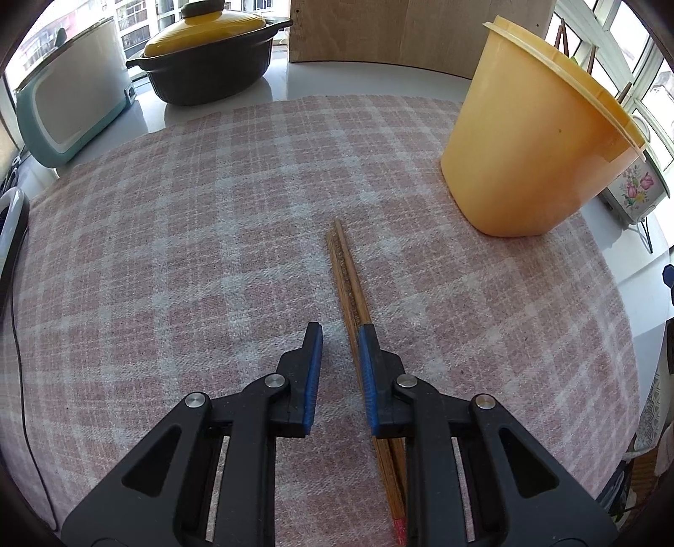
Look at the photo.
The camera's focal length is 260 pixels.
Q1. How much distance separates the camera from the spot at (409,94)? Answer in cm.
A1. 26.9 centimeters

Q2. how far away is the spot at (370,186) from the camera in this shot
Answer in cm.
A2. 18.0 centimeters

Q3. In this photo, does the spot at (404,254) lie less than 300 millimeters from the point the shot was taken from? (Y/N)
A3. Y

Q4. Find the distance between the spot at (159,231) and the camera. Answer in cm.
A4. 14.4 centimeters

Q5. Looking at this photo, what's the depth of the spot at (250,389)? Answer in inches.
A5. 2.9 inches

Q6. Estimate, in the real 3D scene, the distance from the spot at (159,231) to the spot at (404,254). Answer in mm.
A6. 163 millimeters

